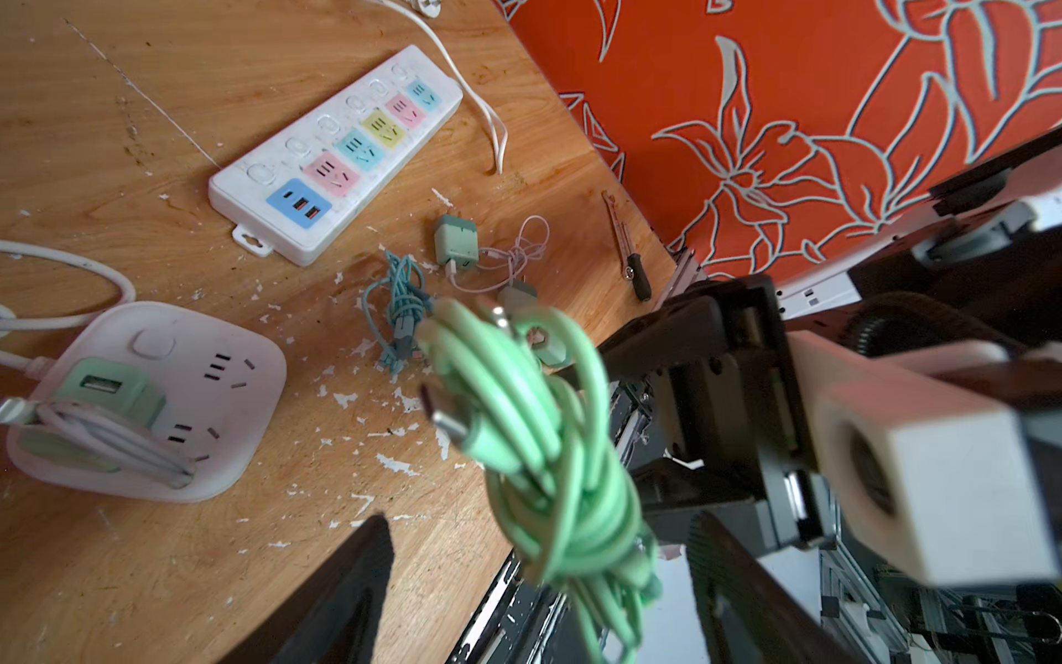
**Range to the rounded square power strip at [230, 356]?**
238 millimeters

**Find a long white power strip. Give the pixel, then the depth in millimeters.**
[253, 190], 282 millimeters

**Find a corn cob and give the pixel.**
not in view

